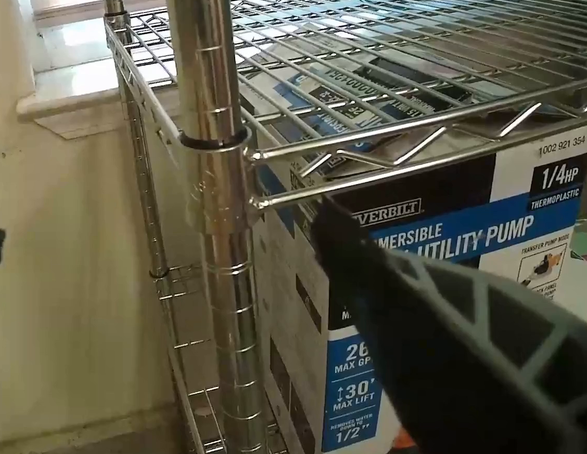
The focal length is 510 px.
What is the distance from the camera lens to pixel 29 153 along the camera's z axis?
64.5 centimetres

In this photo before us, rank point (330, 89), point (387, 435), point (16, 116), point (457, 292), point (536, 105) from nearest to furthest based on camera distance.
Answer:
point (457, 292) → point (536, 105) → point (330, 89) → point (387, 435) → point (16, 116)

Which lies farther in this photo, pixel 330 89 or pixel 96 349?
pixel 96 349

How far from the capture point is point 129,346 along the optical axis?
2.862 ft

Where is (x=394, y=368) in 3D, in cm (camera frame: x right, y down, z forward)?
(1.8, 2.5, 9.8)

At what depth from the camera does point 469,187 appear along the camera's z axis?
0.338m

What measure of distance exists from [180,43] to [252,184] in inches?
2.69

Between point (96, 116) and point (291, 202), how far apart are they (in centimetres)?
50.8

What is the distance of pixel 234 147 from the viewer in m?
0.205

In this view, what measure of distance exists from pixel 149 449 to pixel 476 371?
39.82 inches

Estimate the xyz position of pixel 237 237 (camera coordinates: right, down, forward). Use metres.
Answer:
(-0.023, 0.006, 0.228)

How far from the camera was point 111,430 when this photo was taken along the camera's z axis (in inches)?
36.49

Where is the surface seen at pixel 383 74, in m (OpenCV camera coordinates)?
(0.063, -0.099, 0.342)

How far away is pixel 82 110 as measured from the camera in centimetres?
63.7

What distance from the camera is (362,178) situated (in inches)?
9.53

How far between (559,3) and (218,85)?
0.437m

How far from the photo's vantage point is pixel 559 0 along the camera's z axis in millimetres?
499

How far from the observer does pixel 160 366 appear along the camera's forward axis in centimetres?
91.8

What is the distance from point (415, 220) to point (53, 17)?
1.945ft

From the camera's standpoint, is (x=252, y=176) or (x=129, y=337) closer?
(x=252, y=176)

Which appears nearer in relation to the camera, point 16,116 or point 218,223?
point 218,223

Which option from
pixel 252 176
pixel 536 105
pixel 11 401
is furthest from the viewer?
pixel 11 401

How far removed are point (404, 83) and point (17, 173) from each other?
0.558 m
